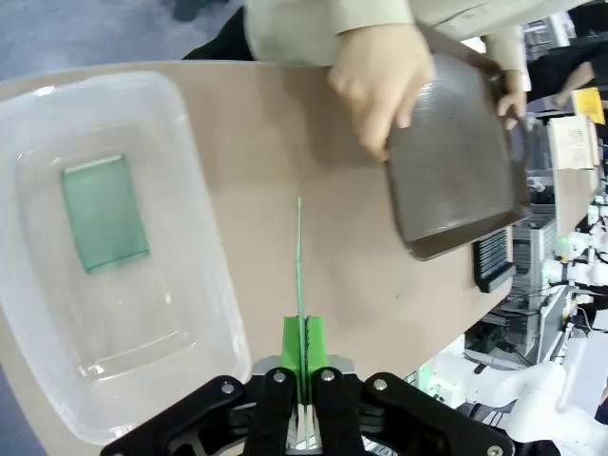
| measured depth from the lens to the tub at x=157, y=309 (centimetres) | 37.4 |
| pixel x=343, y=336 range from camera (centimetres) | 54.2 |
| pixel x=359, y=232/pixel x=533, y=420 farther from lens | pixel x=533, y=420 |
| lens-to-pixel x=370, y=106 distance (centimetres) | 29.3 |
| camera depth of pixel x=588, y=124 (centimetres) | 118.2 |
